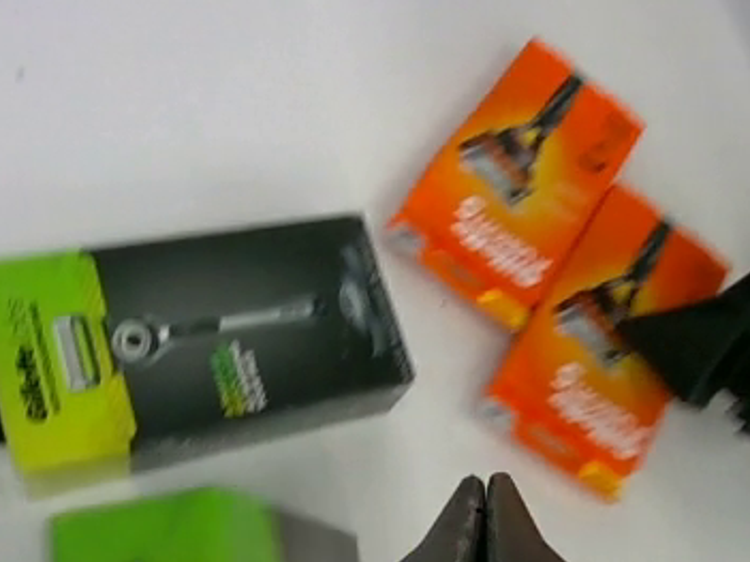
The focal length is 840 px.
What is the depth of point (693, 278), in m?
0.534
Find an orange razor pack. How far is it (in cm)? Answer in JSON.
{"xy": [492, 219], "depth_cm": 49.6}
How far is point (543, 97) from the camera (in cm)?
54.3
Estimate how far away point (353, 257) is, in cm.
42.7
